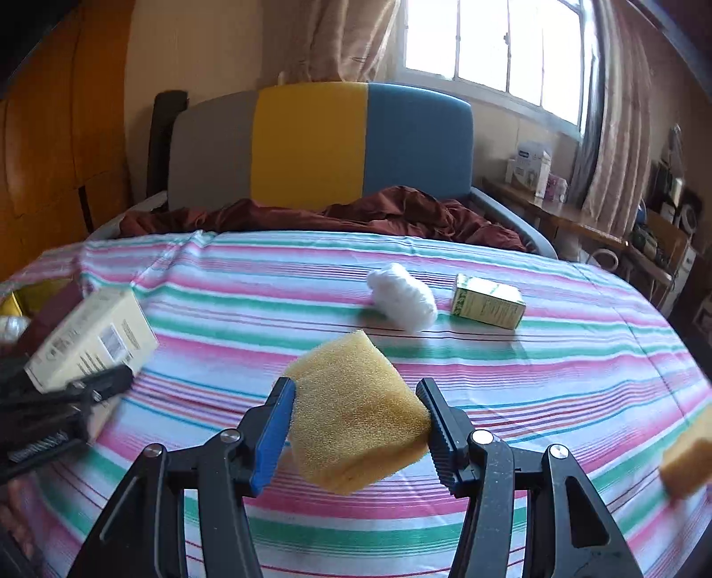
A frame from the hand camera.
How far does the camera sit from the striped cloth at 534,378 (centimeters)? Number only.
18.5

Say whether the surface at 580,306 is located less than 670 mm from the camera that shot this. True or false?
true

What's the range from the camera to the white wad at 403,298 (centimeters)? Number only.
21.4

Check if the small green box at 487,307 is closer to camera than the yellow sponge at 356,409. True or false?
false

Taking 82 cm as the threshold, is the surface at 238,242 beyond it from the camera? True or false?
false

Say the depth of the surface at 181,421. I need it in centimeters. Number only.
13.4

